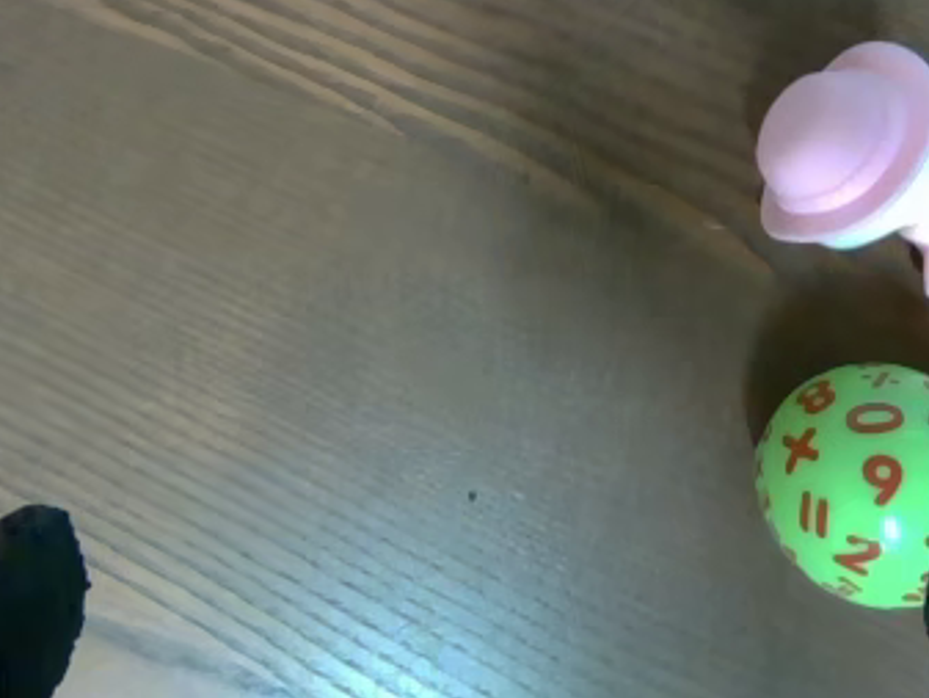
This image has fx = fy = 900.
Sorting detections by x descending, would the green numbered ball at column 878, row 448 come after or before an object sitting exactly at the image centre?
before
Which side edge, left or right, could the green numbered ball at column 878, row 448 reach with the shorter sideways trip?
right
